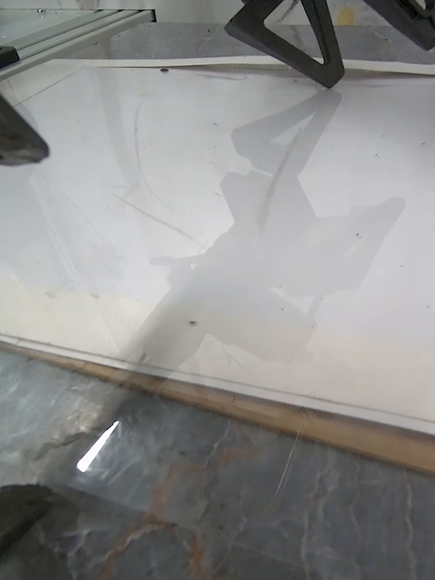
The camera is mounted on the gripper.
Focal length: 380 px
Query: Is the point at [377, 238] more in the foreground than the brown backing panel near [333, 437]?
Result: no
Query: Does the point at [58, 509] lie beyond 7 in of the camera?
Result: no
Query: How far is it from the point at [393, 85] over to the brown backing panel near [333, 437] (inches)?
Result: 11.0
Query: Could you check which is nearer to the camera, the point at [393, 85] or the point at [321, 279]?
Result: point at [321, 279]
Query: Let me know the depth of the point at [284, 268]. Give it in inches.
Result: 5.7
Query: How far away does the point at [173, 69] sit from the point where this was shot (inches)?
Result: 13.6
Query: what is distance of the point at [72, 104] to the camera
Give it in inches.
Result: 11.8
